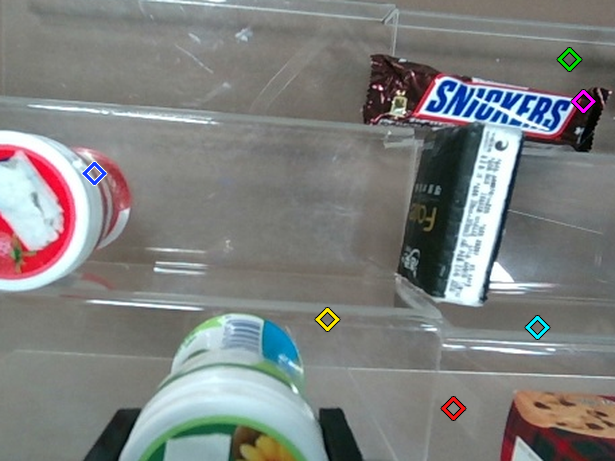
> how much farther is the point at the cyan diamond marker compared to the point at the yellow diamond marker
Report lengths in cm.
16 centimetres.
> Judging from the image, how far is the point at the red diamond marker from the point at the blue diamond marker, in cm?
18 centimetres.
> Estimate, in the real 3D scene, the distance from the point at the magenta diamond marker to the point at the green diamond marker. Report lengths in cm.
6 centimetres.
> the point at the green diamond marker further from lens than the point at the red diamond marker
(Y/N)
Y.
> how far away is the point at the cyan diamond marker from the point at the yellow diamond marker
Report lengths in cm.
22 centimetres.
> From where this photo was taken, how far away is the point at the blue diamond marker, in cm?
19 centimetres.
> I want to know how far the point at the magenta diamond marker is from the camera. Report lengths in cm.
32 centimetres.
